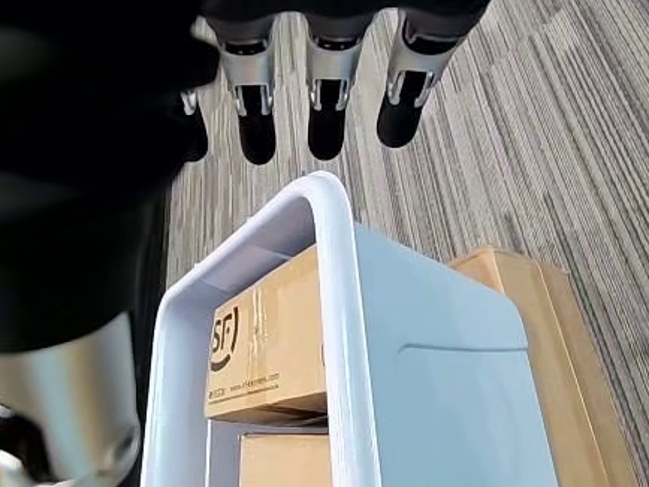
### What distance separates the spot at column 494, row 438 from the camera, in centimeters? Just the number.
36.0

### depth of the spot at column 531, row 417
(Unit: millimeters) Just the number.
410

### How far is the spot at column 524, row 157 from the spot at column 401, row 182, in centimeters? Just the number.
22.0

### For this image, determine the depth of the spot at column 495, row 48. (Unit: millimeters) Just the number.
710

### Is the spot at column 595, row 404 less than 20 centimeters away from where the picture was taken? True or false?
False

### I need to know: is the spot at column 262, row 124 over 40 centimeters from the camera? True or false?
False

